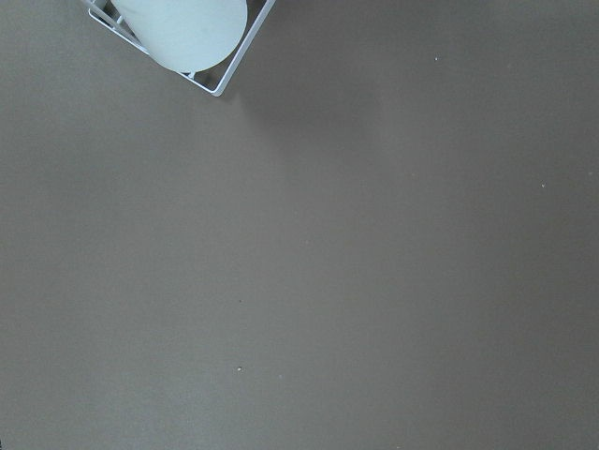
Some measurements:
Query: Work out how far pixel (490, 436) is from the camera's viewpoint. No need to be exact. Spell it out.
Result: Thirty-eight centimetres.
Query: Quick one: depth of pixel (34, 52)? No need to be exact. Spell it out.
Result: Thirty-nine centimetres.
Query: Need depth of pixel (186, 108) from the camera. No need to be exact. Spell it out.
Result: Thirty-eight centimetres.
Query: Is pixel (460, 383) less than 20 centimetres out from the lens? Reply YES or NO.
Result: NO.
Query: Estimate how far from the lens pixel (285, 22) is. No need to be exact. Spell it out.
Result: Thirty-seven centimetres.
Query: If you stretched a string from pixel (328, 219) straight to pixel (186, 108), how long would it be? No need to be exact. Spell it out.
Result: Sixteen centimetres.
